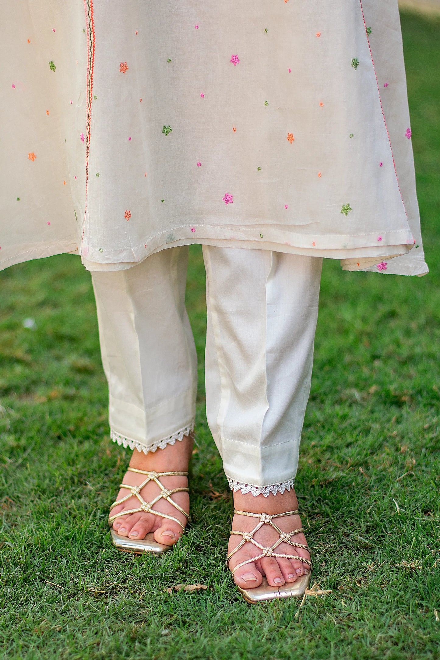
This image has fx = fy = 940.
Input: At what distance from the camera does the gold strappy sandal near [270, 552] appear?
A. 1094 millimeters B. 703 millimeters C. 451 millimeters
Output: A
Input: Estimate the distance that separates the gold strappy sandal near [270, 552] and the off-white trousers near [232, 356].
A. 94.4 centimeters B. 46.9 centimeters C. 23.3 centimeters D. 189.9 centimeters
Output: C
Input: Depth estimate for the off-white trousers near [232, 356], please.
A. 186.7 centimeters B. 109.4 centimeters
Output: B
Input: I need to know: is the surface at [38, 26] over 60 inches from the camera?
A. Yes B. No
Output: B
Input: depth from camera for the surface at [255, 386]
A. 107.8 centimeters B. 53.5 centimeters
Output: A
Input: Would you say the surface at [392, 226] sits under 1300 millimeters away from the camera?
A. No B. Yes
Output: B
